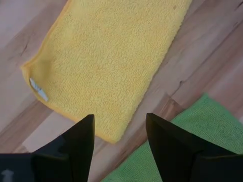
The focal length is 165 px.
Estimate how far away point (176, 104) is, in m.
0.207
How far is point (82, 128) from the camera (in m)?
0.082
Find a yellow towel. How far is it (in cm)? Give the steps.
Location: (108, 55)
Edge pixels: (56, 21), (154, 74)
Size in the image = √((154 - 56)² + (74 - 21)²) = 111 px
Actual size ≈ 16.2 cm
Distance from the camera = focal length · actual size / size in the image = 165 · 16.2 / 111 = 24.1 cm
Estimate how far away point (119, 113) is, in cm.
21.4
